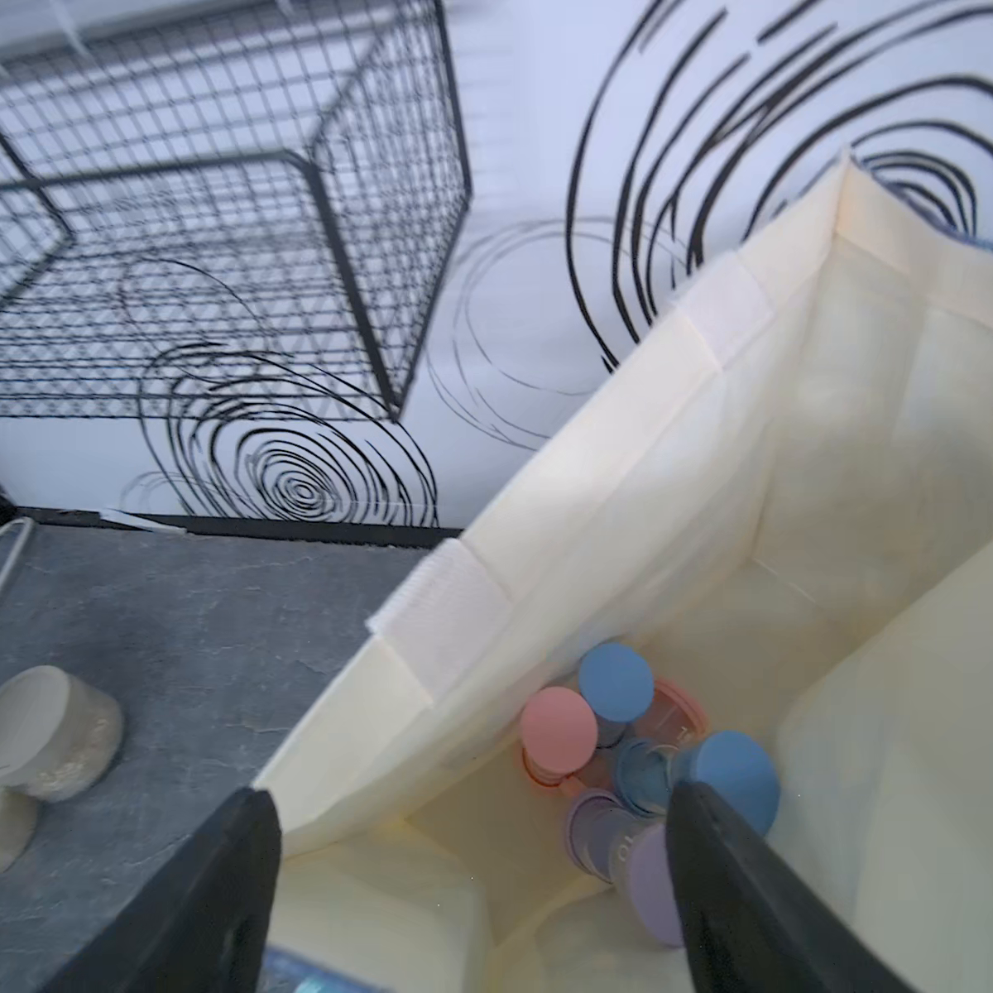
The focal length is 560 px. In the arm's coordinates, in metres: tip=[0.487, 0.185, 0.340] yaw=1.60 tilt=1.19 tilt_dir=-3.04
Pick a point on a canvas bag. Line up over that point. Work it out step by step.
Canvas bag: at (886, 498)
Going straight down, the gripper lands at: (569, 963)
Gap right in the picture ≈ 0.201 m
Gap up in the picture ≈ 0.180 m
Picture right, in the arm's axes = (cos(yaw), sin(yaw)) = (cos(1.60), sin(1.60)) = (-0.029, 1.000)
Picture up, in the arm's axes = (-sin(yaw), cos(yaw)) = (-1.000, -0.029)
Move = gap right × picture right + gap up × picture up = 0.201 × (-0.029, 1.000) + 0.180 × (-1.000, -0.029) = (-0.186, 0.196) m
Target = tip + move = (0.487, 0.185) + (-0.186, 0.196) = (0.301, 0.381) m
Distance to move = √((-0.186)² + 0.196²) = 0.270 m
Lined up already (within 0.02 m)? 0.270 ≥ 0.02, so no
